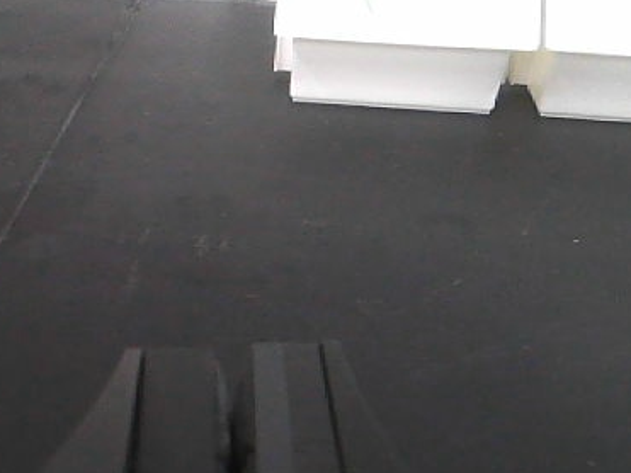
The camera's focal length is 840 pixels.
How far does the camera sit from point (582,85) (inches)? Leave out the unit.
20.8
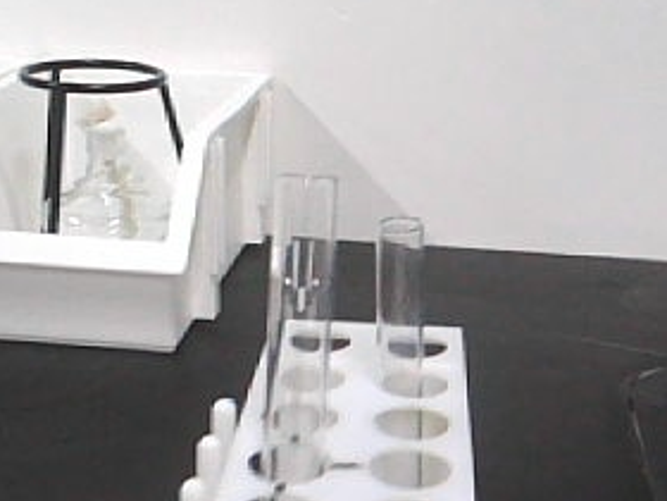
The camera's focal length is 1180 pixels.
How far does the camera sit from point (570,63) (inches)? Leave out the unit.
30.3
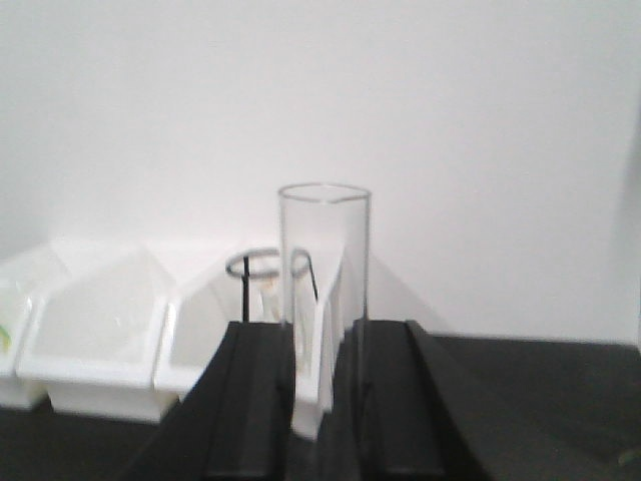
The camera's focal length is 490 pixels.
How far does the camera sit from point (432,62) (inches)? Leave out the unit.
21.7
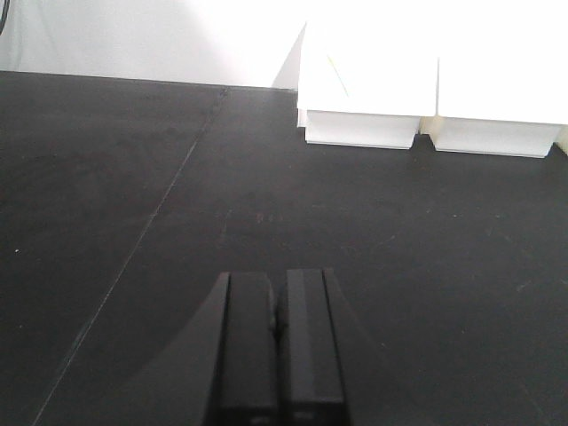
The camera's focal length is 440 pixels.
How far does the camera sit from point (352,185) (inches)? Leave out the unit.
18.1
